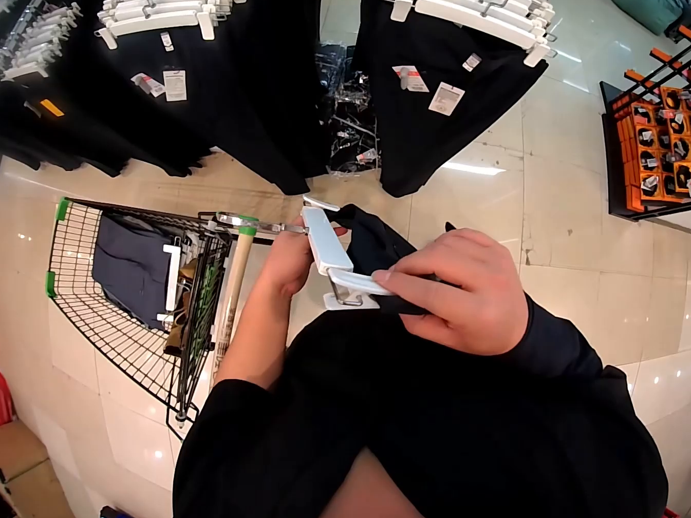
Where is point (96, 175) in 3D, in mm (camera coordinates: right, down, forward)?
(-1606, -481, 1497)

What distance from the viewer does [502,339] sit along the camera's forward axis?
0.22 metres

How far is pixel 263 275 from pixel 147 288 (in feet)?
2.58

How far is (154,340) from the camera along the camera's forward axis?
3.057 feet

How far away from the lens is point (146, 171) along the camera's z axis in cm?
155.6

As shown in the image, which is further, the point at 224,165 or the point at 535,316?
the point at 224,165

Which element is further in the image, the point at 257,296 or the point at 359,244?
the point at 257,296

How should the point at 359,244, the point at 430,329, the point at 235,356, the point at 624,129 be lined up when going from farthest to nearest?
the point at 624,129
the point at 235,356
the point at 359,244
the point at 430,329

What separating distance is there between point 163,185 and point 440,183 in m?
1.50

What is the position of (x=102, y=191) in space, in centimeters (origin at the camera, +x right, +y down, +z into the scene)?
(-145.9, -35.9, 143.7)

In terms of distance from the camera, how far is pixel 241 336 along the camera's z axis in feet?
1.36

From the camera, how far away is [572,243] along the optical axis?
147.3 cm

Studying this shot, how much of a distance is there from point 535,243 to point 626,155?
1.00 metres

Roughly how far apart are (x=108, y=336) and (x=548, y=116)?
2.40m

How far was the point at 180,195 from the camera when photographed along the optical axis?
154.7 centimetres

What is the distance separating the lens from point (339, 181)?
1.49m

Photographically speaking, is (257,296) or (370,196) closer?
(257,296)

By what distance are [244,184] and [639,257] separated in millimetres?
2499

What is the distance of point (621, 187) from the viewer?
1410mm

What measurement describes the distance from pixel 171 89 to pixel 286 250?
0.51 m

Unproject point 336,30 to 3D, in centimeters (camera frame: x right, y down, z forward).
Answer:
(-8.3, -140.9, 158.8)

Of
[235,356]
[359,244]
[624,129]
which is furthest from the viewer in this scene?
[624,129]

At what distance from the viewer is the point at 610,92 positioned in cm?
143.6
